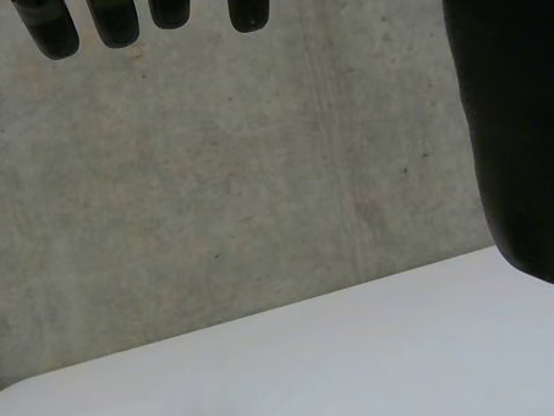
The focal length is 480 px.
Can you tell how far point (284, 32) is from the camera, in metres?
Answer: About 0.673 metres
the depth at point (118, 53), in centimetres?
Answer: About 64.0 centimetres
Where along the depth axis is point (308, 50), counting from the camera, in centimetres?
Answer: About 68.3 centimetres
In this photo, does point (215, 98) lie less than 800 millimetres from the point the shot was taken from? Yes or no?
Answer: Yes
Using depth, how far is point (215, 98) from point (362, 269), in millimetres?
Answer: About 340 millimetres
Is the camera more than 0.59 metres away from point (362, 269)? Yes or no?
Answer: Yes
